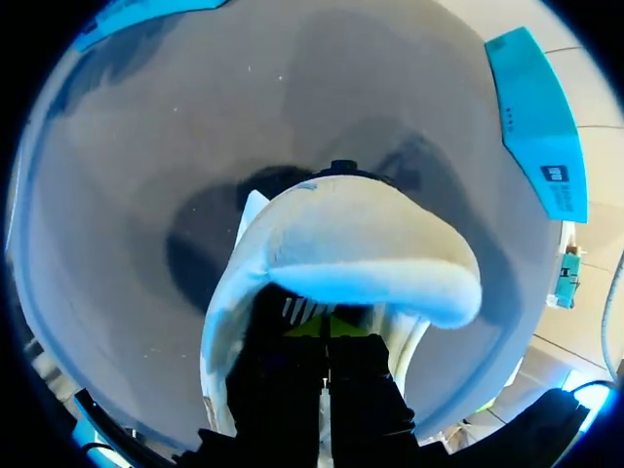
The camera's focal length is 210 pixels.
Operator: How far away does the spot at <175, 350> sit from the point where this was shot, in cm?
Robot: I'd say 12.5 cm.
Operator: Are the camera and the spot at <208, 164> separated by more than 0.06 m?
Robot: yes
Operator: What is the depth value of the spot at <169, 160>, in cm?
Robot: 10.8 cm, roughly.
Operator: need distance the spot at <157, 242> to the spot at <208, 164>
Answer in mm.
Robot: They're about 69 mm apart.
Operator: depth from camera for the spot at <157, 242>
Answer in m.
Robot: The depth is 0.114 m.
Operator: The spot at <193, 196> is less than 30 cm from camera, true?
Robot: yes
